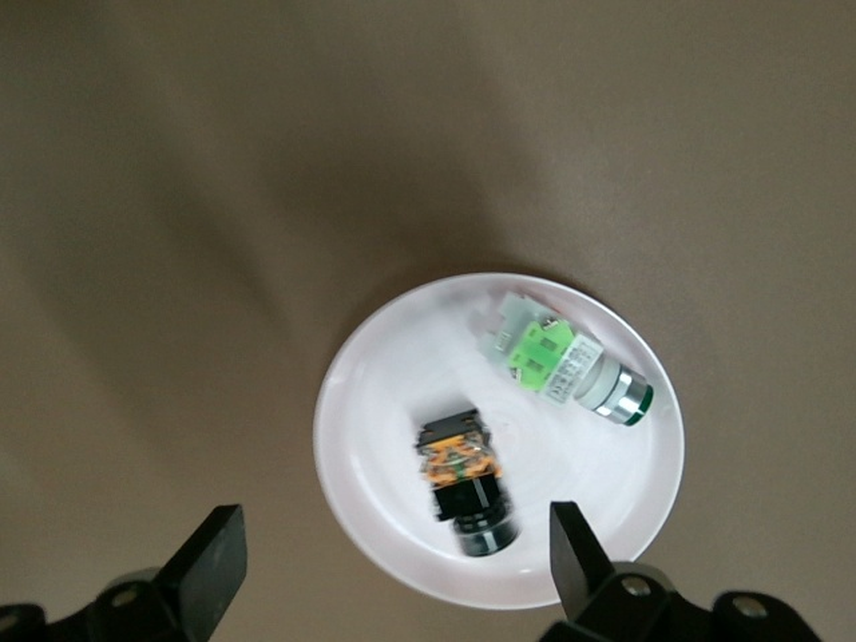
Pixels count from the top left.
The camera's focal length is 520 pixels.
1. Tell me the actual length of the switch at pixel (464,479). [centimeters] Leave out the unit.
7.1
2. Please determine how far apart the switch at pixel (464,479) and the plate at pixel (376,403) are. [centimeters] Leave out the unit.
6.1
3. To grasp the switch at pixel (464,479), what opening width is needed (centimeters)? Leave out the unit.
3.5
